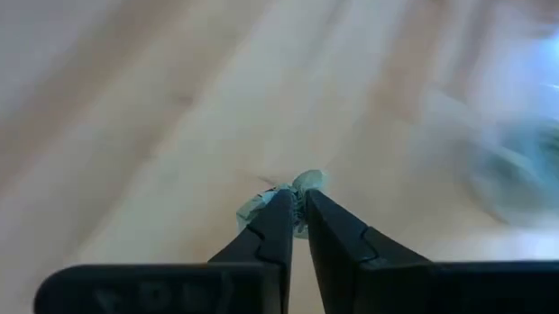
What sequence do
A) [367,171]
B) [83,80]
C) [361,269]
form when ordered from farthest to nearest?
[367,171], [83,80], [361,269]

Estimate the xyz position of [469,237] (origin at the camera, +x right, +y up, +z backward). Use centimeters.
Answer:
(12.4, -5.2, -19.1)

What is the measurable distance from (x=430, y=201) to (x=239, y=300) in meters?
0.189

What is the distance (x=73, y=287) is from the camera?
0.034 meters

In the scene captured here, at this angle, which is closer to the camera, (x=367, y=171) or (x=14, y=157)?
(x=14, y=157)

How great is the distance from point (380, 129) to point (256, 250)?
0.529ft

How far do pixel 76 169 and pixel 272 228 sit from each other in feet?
0.395

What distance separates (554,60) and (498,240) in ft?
0.697

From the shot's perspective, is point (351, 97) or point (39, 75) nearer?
point (39, 75)

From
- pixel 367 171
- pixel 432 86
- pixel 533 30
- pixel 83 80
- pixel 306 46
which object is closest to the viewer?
pixel 83 80

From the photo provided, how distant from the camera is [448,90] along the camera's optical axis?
9.11 inches

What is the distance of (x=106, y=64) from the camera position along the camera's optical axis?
0.541 ft

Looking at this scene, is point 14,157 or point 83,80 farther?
point 83,80

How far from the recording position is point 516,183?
0.710ft

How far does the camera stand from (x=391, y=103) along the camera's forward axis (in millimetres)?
211

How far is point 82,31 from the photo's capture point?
0.167m

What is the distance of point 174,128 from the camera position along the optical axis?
6.42 inches

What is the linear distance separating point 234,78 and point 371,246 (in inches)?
5.69

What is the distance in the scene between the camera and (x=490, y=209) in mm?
203

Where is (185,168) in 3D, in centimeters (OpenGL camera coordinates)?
(-5.1, -0.6, -15.8)

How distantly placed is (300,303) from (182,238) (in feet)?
0.225

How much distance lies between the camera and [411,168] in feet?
0.646

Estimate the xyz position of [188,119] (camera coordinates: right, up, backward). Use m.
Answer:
(-0.052, 0.022, -0.167)
